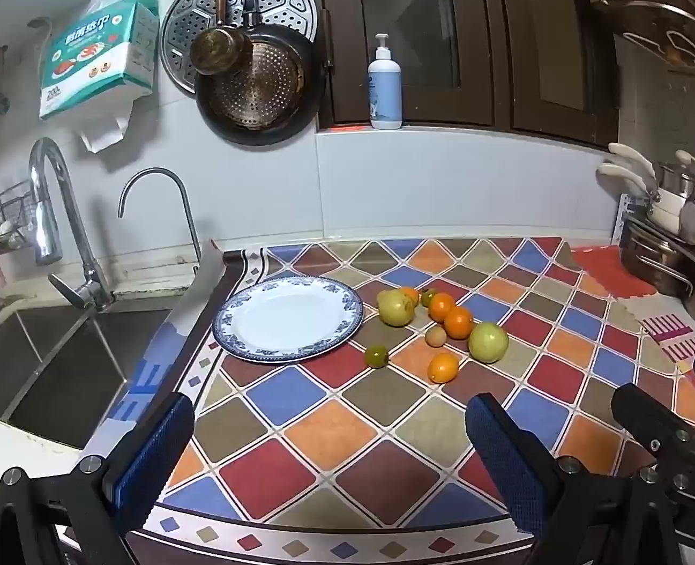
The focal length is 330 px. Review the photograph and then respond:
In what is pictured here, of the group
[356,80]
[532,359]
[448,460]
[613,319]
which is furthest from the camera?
[356,80]

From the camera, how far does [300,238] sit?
641mm

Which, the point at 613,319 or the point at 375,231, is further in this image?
the point at 375,231

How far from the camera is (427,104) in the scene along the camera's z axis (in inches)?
23.14

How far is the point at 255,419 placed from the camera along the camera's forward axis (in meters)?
0.317

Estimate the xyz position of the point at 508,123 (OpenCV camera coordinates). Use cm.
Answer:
(35.3, -35.1, 59.9)

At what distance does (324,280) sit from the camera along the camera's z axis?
1.827ft

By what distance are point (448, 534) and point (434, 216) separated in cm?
55.2

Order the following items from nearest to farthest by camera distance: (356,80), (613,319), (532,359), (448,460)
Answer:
(448,460) → (532,359) → (613,319) → (356,80)

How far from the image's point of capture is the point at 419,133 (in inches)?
21.74

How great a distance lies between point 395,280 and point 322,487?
0.388 meters

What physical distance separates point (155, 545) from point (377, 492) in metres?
0.205

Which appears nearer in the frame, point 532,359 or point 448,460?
point 448,460

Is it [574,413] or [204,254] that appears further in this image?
[204,254]

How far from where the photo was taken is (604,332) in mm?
402

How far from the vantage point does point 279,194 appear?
0.600 m

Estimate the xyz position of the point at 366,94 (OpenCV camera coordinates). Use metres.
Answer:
(0.041, -0.372, 0.575)

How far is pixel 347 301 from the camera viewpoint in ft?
1.639

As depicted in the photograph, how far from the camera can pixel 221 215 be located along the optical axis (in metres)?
0.612

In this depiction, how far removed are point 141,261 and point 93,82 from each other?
41.6 centimetres

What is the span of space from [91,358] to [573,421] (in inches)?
28.25

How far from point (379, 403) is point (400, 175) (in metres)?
0.423

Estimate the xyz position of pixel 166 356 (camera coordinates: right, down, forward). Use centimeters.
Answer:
(-26.6, 10.7, 42.5)
